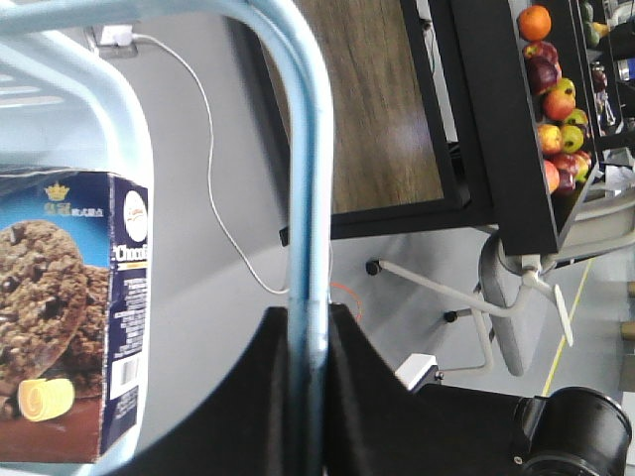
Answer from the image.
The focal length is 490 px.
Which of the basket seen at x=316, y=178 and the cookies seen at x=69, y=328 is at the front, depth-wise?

the basket

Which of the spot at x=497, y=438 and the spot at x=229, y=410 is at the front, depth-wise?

the spot at x=229, y=410

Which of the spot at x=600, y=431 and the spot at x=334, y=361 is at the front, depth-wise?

the spot at x=334, y=361

